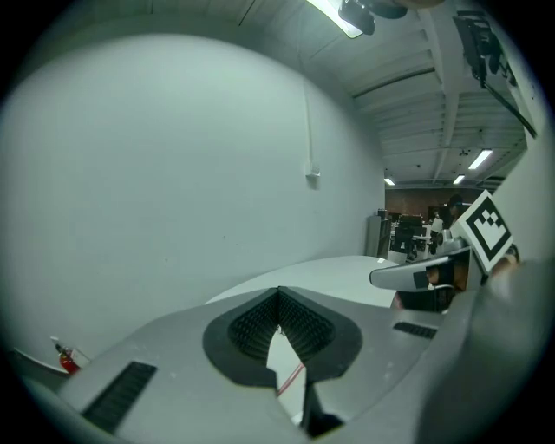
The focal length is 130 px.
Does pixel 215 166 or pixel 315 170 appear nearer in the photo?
pixel 215 166

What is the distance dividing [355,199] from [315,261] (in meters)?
0.771

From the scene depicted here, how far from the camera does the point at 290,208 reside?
28.33 inches

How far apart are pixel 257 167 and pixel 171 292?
67.3 centimetres

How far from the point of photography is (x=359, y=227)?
125.3 centimetres

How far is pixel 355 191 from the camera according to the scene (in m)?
1.154

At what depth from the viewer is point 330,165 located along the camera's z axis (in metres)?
0.896

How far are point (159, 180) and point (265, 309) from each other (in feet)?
1.841

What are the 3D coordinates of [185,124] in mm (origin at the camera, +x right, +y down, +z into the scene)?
(-369, -403, 391)

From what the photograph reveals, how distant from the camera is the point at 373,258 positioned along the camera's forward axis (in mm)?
799

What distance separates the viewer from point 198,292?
48.0cm

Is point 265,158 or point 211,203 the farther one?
point 265,158

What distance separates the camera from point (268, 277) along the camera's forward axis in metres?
0.615

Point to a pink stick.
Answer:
[293,375]

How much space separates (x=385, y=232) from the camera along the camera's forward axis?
1.517 meters

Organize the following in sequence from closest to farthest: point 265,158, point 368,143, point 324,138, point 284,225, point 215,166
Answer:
point 215,166
point 265,158
point 284,225
point 324,138
point 368,143

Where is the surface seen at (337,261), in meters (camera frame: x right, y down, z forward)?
(0.404, 0.249, 0.798)

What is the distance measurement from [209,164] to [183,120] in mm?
229
